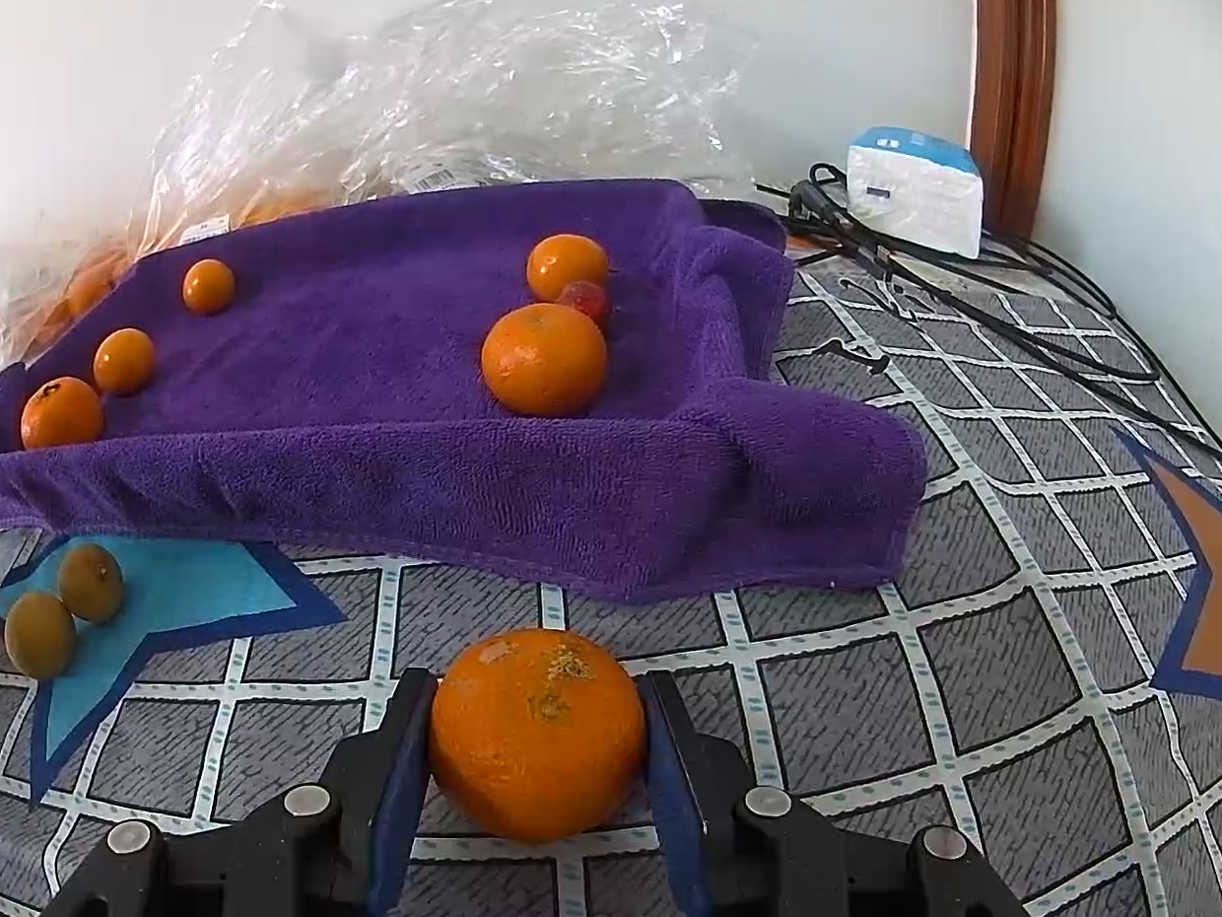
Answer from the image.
### With fingers that open to 9 cm, is the large orange at [538, 721] too wide for the gripper to close around it? Answer yes or no.
no

### The purple towel at [330, 409] is fixed. To meet it, should the large orange at [538, 721] go farther from the camera or closer to the camera? Reply with one of those two words.
farther

### Moving the large orange at [538, 721] toward the purple towel at [330, 409]: is that a move to the left or to the right in this view?
left

### Tell me whether the large orange at [538, 721] needs to go down or up in the image to reach the purple towel at [330, 409].
up

